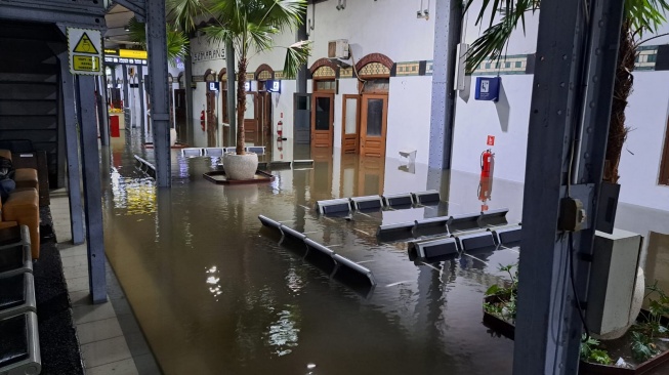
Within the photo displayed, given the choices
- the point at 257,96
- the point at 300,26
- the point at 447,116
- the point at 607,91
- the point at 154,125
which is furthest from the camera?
the point at 257,96

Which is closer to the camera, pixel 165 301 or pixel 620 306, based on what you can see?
pixel 620 306

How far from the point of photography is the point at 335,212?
26.0 feet

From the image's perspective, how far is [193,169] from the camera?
12.0m

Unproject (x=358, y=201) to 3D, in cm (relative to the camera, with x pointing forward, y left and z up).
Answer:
(827, -40, -24)

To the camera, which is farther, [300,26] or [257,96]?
[257,96]

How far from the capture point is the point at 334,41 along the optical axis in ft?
53.3

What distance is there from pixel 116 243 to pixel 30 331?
3.24 m

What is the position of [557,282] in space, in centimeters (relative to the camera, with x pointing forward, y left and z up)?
(229, -105, -45)

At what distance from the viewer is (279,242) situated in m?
6.25

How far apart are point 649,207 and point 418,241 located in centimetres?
543

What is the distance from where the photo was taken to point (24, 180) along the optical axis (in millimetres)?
5980

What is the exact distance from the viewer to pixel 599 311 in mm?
2309

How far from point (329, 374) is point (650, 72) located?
841cm

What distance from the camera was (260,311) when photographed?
4223 mm

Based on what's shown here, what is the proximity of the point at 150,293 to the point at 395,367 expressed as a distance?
246 cm

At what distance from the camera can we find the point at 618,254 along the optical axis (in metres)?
2.30

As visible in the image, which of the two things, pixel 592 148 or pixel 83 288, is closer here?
pixel 592 148

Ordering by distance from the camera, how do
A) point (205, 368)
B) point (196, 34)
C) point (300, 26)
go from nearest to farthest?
point (205, 368), point (300, 26), point (196, 34)

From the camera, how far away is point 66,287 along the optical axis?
13.9 ft

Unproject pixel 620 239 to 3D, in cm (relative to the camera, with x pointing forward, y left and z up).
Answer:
(227, -134, -24)

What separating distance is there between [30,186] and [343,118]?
38.6 feet

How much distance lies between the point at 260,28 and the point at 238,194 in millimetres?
3286
